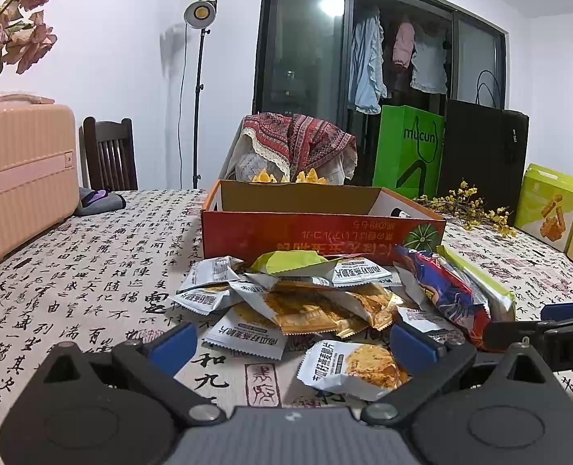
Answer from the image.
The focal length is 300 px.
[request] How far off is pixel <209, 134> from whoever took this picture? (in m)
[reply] 1.82
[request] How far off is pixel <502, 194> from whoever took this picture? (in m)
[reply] 0.68
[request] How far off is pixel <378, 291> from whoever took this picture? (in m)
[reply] 0.28
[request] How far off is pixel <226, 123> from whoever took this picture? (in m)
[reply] 1.87
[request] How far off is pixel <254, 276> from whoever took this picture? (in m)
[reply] 0.29
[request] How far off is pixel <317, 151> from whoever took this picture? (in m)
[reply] 1.31
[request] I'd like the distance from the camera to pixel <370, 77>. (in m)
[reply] 2.47
